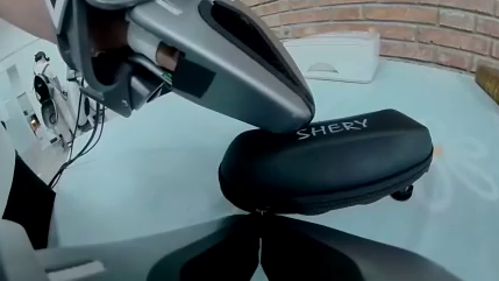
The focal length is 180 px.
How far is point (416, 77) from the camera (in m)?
0.323
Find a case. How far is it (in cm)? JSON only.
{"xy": [339, 157], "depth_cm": 9.4}
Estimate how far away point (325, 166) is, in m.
0.093
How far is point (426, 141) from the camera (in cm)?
9.6
